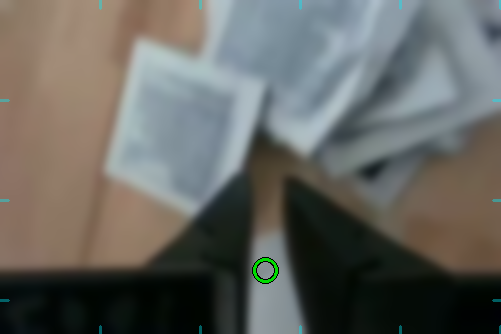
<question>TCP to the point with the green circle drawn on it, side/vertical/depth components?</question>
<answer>left: 0.0 cm, down: 2.6 cm, back: 0.2 cm</answer>
